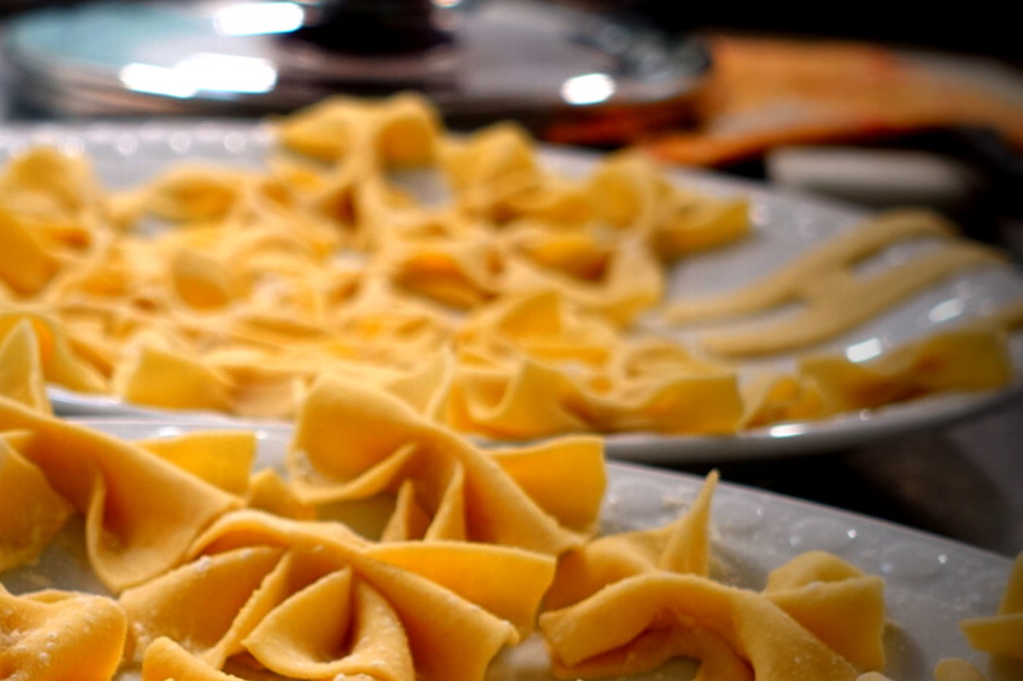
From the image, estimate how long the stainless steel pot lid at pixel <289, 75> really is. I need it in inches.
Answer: 9.7 inches
